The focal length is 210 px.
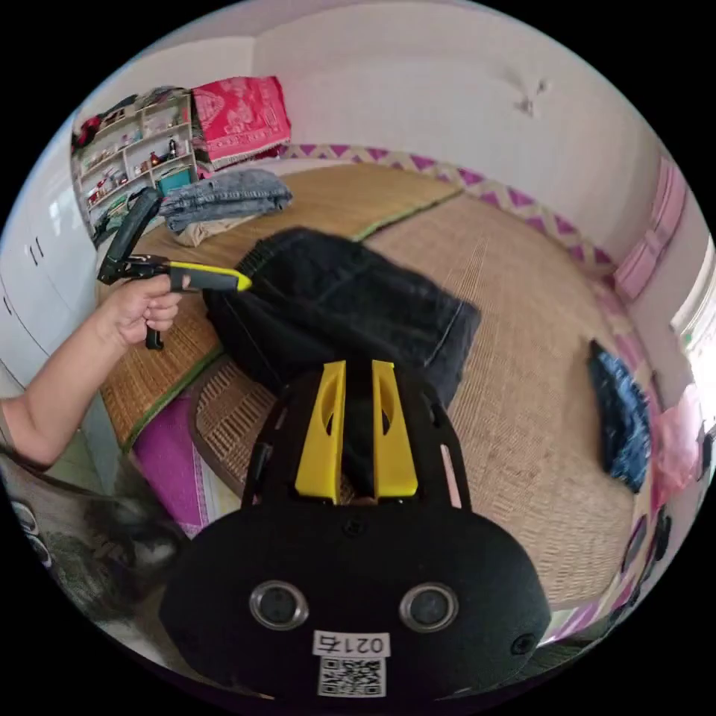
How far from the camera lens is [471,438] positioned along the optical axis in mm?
345

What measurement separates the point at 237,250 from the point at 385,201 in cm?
90.5

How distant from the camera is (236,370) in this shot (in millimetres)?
378

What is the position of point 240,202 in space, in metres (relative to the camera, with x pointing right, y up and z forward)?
(-0.486, 0.661, 0.626)

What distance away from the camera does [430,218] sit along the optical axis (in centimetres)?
94.6

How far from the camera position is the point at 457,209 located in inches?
45.36

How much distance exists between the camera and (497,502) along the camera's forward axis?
27.6 centimetres

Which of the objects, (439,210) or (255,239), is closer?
(255,239)

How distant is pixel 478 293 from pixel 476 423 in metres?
0.46

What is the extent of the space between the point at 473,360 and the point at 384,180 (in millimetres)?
1788

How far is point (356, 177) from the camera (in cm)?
136.3

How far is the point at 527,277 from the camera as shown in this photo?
76.7cm

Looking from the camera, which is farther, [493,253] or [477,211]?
[477,211]

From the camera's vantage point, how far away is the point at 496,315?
0.56 m

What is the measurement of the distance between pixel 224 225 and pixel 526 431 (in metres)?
1.23

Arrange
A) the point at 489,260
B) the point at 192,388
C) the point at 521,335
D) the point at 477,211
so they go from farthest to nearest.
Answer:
1. the point at 477,211
2. the point at 489,260
3. the point at 521,335
4. the point at 192,388

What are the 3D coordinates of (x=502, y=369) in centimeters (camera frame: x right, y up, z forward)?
(34.5, -1.1, 44.3)

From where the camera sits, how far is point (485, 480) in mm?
301

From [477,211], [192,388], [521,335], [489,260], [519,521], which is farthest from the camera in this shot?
[477,211]

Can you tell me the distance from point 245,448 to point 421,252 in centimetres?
80.3

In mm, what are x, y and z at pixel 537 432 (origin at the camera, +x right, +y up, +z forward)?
(393, -150, 354)

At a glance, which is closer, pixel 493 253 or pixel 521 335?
pixel 521 335

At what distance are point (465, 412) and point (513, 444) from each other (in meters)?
0.13
